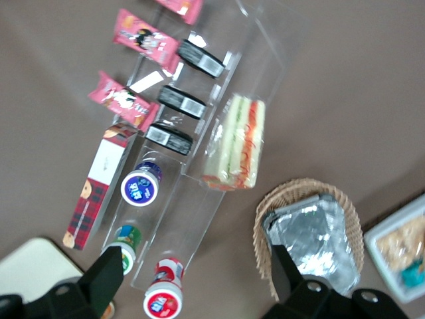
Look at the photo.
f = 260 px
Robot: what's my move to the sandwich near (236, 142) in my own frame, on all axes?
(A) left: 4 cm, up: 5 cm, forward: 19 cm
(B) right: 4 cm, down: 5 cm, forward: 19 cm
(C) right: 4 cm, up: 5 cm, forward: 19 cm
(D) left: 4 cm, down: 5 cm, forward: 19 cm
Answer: (C) right: 4 cm, up: 5 cm, forward: 19 cm
